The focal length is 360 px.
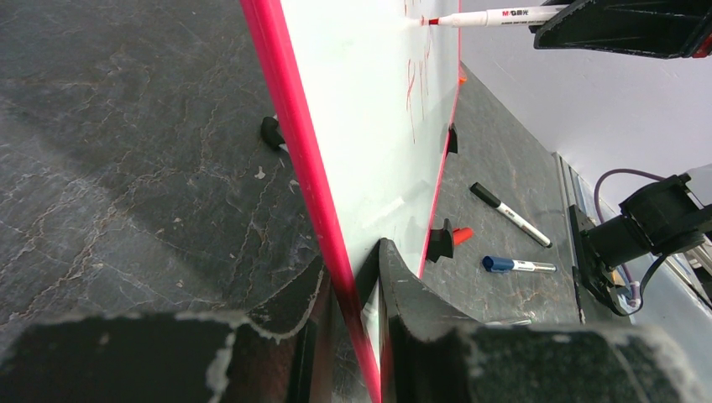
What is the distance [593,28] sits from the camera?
0.22 meters

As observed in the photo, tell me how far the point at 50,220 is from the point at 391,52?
158 millimetres

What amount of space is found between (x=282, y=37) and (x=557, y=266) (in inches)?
18.98

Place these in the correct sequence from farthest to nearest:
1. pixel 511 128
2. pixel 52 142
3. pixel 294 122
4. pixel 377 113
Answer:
1. pixel 511 128
2. pixel 52 142
3. pixel 377 113
4. pixel 294 122

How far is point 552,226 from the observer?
0.52 metres

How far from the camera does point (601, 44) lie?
22.2cm

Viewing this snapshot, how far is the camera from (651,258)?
704mm

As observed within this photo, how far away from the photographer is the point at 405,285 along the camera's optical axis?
0.09 metres

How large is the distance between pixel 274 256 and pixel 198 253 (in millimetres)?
43

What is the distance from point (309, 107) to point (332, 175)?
20mm

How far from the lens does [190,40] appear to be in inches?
10.41

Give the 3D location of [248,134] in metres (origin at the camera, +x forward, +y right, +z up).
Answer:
(0.249, -0.078, 0.047)

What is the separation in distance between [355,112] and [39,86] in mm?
177

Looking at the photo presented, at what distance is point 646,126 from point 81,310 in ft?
2.94

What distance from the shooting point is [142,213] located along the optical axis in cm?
17.7

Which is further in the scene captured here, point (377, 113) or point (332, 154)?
point (377, 113)

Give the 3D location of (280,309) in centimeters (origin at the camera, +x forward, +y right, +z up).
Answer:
(7.7, -1.7, -2.2)

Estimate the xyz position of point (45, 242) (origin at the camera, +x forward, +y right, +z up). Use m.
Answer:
(0.147, -0.129, -0.016)

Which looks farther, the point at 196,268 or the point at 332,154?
the point at 196,268

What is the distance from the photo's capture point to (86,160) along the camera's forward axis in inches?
6.86

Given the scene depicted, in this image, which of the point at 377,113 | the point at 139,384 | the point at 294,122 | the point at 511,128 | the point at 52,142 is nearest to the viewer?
the point at 139,384

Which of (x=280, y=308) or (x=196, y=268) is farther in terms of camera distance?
(x=196, y=268)

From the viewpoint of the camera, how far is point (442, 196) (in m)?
0.37
